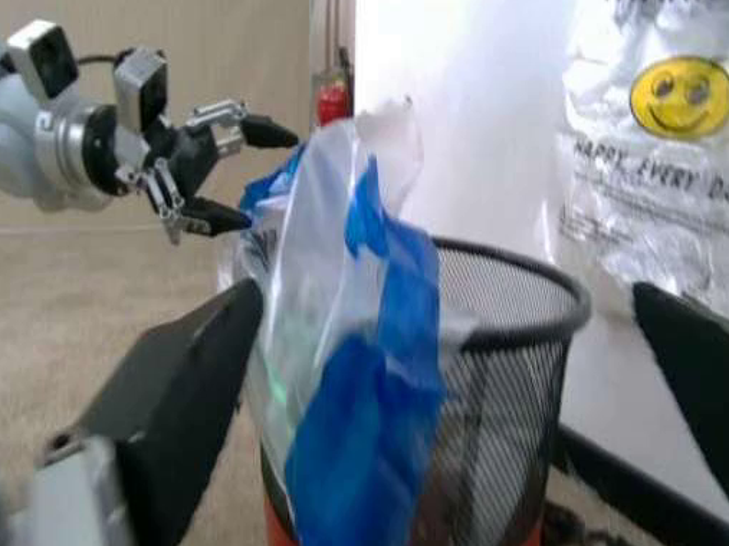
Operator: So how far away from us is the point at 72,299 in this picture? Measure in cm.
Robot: approx. 128.3 cm
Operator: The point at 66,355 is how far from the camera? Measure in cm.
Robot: approx. 97.6 cm
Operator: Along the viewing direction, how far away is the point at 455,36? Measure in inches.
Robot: approx. 30.3 in
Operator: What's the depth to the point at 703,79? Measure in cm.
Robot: approx. 41.5 cm
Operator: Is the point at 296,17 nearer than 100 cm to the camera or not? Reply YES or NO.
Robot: NO
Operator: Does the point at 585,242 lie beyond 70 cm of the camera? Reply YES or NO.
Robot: NO
